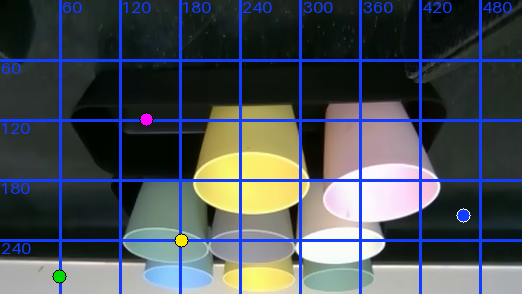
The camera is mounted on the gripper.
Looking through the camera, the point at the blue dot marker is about 47.1 centimeters away.
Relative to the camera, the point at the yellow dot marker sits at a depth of 37.1 centimeters.
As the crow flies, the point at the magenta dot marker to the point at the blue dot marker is 37.9 centimeters.
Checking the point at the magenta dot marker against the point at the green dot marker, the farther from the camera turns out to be the point at the green dot marker.
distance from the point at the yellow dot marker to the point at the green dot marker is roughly 21.6 centimeters
